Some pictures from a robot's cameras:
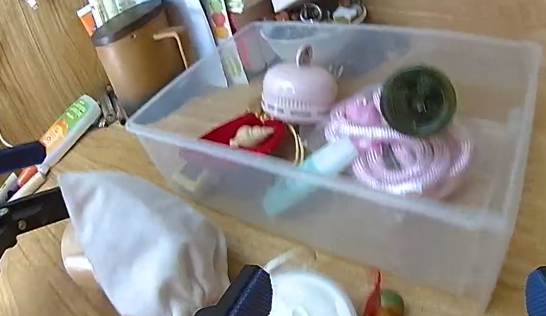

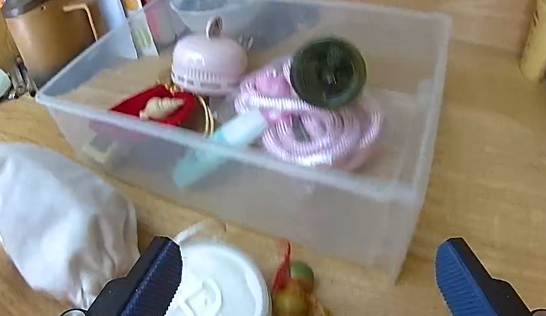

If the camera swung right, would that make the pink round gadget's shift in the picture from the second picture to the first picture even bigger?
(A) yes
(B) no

(B)

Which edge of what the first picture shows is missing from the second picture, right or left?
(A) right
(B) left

(B)

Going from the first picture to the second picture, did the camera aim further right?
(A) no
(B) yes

(B)

